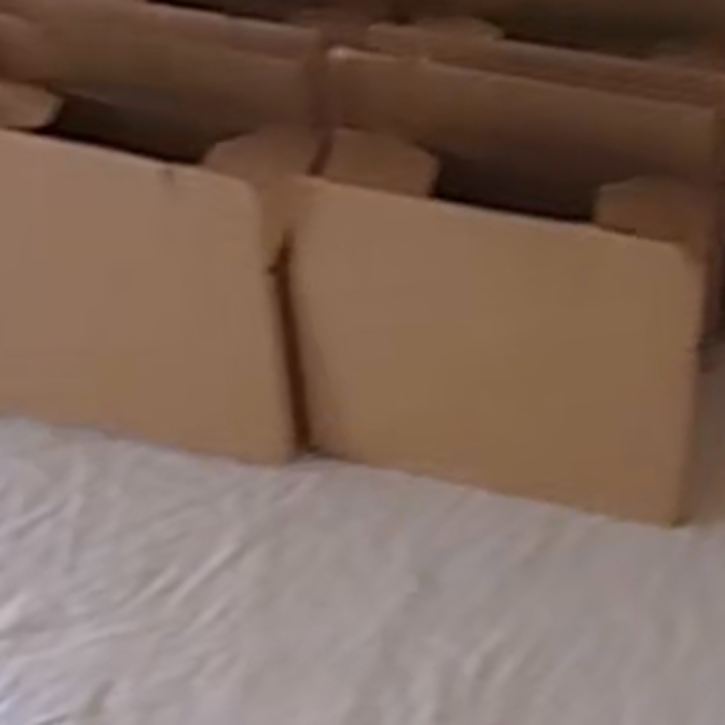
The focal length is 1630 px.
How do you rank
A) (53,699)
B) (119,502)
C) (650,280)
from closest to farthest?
1. (650,280)
2. (53,699)
3. (119,502)

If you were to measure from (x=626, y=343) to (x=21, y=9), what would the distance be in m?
0.416

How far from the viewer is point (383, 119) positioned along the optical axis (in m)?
0.955

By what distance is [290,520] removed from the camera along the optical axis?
0.983 meters

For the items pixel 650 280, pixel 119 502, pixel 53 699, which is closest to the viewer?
pixel 650 280

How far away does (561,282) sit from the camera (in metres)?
0.854

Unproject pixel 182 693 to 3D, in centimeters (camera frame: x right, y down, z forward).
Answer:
(-9.6, 17.8, 90.3)

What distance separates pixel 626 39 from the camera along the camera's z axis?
1.027 m

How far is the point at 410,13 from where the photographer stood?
1052 mm

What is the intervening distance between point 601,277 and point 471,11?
0.941ft

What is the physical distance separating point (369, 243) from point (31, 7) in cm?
27.2

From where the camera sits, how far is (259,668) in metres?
0.910

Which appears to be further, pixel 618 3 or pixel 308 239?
pixel 618 3

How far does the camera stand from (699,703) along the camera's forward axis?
0.879 metres

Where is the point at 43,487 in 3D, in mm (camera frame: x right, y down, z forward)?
(-191, 75, 1015)

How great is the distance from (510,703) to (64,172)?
376 millimetres

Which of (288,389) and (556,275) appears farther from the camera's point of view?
(288,389)

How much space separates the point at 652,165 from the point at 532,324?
0.120 m

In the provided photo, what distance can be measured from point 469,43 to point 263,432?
26.7 cm

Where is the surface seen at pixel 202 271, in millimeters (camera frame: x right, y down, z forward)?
(-89, -51, 922)

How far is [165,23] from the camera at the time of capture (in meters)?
0.967

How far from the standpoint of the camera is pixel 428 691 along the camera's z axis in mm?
895

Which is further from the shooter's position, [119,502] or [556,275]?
[119,502]
